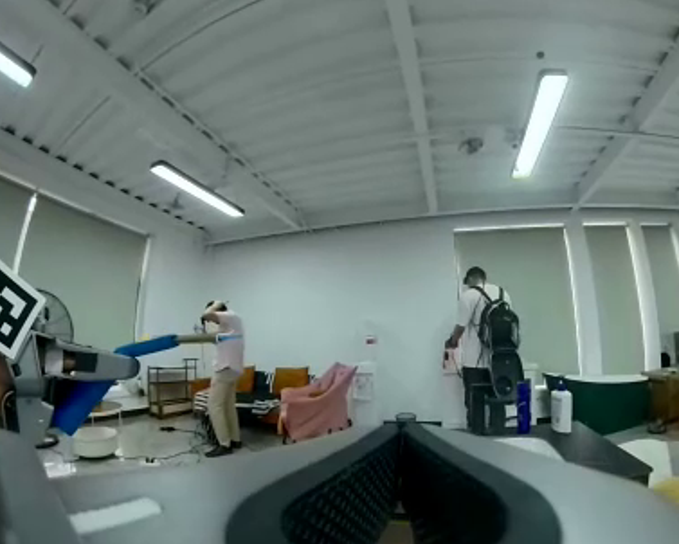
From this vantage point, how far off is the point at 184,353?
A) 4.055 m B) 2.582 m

A) 4.055 m

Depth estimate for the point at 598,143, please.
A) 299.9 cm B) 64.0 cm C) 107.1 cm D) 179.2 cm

D) 179.2 cm

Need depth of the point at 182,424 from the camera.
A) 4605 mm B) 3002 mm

B) 3002 mm

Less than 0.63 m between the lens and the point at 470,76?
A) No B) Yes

A) No

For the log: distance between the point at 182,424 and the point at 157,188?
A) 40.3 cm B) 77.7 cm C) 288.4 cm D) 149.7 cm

C) 288.4 cm

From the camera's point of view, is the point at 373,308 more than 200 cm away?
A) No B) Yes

B) Yes

